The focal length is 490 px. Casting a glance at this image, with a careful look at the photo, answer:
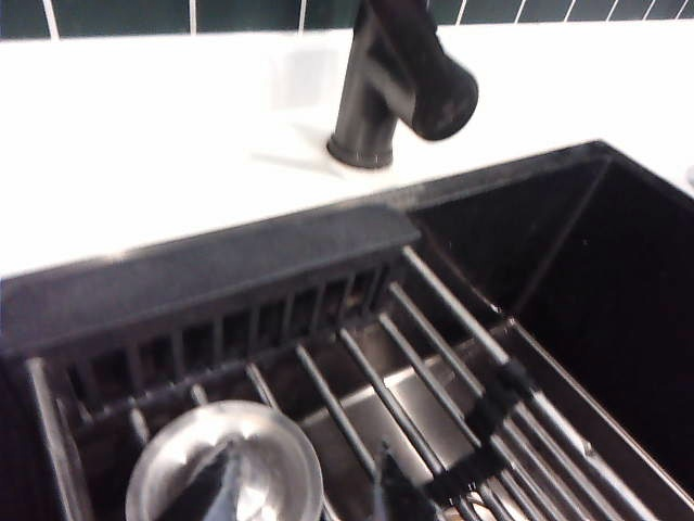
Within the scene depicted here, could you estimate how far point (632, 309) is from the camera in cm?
43.2

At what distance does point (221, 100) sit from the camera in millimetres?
336

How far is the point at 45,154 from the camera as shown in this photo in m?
0.285

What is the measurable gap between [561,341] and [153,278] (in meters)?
0.411

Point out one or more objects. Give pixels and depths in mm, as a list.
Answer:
- ribbed rack (423, 366): 308 mm
- white counter (142, 152): 304 mm
- round metal strainer (280, 461): 238 mm

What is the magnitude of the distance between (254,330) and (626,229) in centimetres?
33.1

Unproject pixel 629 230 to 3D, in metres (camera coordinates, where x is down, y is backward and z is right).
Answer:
(-0.026, -0.418, 0.231)

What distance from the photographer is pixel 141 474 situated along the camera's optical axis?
0.221 m

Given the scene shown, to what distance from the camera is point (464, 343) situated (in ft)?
1.586

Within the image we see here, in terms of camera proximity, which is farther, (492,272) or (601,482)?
(492,272)

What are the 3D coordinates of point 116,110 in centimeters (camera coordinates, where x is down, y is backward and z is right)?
(-9.3, -30.3, -14.7)

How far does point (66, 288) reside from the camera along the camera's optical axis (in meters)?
0.215

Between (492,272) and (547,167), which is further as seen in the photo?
(492,272)

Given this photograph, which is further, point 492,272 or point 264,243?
point 492,272

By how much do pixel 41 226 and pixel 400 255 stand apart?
189 millimetres

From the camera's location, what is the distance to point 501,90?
488 mm

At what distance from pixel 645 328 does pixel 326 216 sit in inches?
12.36

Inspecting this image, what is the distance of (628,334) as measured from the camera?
0.441m
